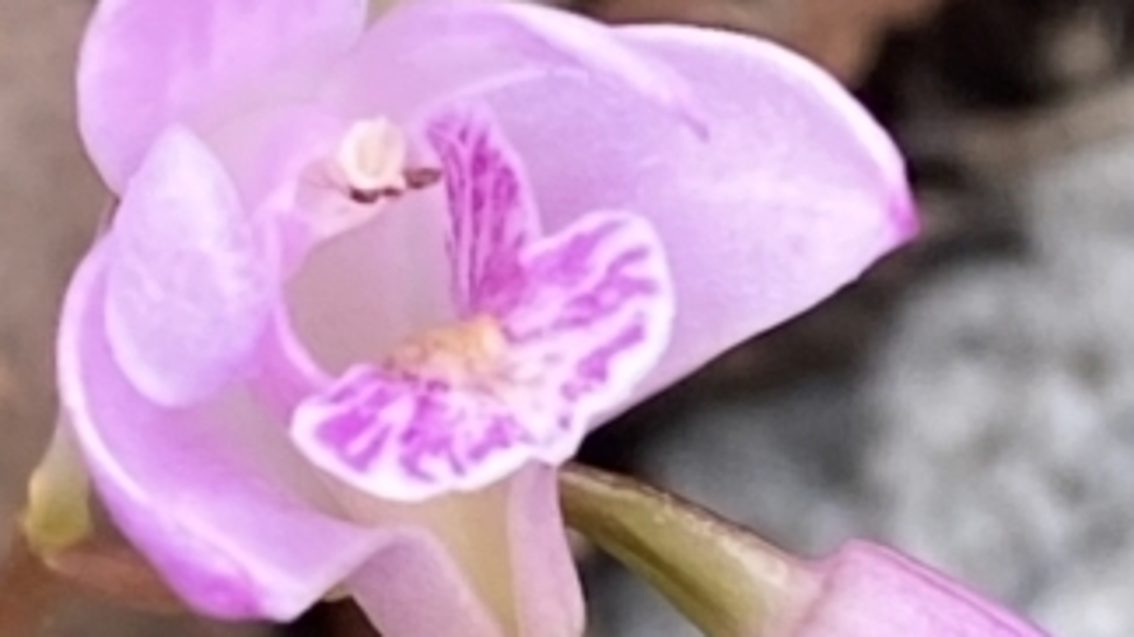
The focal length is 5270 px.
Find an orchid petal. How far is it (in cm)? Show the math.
Pixel: (722, 180)
Opposite edges: (386, 19), (897, 243)
Apparent size = √((897 - 386)² + (243 - 19)²) = 558 px
Actual size ≈ 1.4 cm
Depth = focal length · actual size / apparent size = 5270 · 1.4 / 558 = 13.2 cm
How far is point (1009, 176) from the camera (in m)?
0.189
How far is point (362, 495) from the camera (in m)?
0.133
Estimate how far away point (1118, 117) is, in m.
0.189
